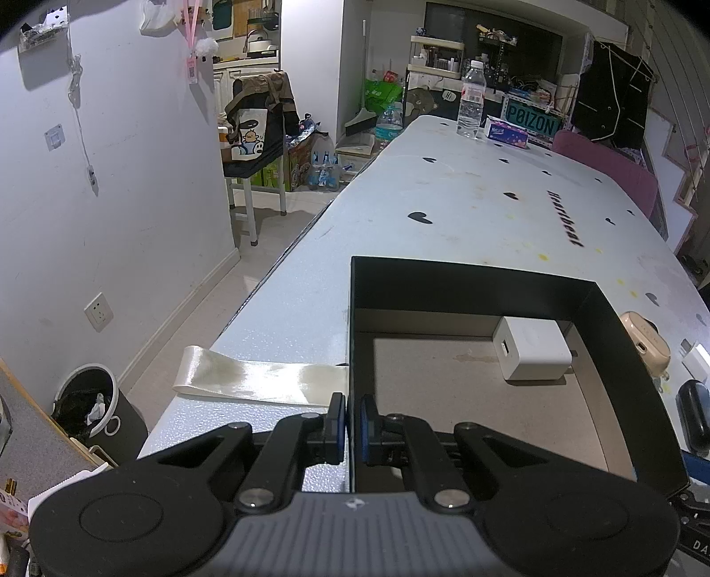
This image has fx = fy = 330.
1. How far away from the viewer does the point at <497, 362> sit? A rough figure will do.
23 centimetres
2. the depth at the point at <195, 263>? A rough figure will do.
118 centimetres
3. From the camera, how far is the point at <514, 171>? A rough figure will do.
59 centimetres
4. I'd like the distance from the camera to the point at <402, 49>. A rough figure will do.
171 centimetres
